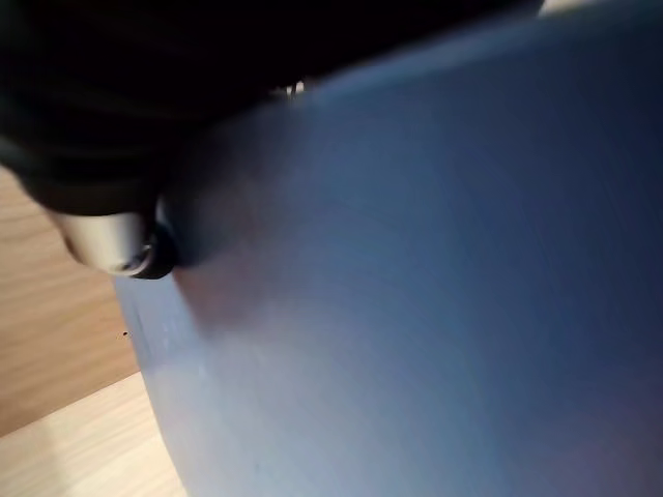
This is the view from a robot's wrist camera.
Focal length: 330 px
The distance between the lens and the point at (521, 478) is 50 mm.
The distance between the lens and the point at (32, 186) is 62 mm.
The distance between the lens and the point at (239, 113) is 61 mm.
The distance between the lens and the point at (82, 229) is 73 mm.
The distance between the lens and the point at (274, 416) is 91 mm.
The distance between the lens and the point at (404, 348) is 55 mm.
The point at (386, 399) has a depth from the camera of 61 mm.
